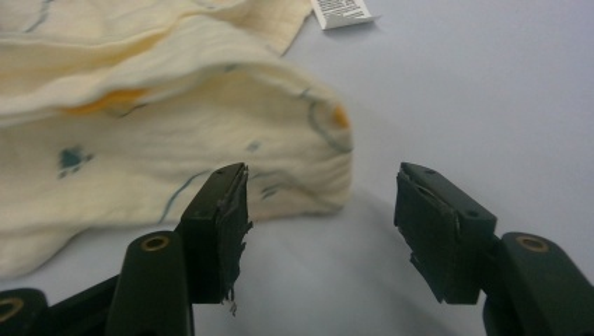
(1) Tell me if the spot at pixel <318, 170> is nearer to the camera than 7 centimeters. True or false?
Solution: false
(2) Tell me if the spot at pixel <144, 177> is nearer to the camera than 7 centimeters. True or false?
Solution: false
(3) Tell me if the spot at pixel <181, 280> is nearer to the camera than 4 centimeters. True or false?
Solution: false
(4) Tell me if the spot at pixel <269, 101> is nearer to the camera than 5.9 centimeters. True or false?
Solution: false
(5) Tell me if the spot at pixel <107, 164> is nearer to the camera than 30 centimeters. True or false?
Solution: true
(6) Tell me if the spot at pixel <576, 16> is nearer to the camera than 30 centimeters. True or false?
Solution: true
